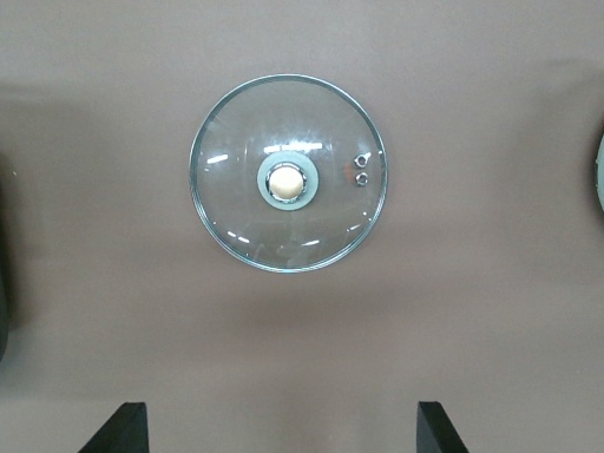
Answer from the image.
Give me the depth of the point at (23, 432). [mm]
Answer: I'd estimate 648 mm.
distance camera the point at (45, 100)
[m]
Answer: About 0.552 m from the camera.
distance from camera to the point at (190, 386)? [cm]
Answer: Approximately 62.3 cm.
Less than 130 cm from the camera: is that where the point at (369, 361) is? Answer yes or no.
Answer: Yes
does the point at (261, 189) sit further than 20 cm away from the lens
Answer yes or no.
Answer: Yes
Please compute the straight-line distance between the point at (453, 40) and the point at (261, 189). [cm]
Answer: I'd say 27.8 cm.
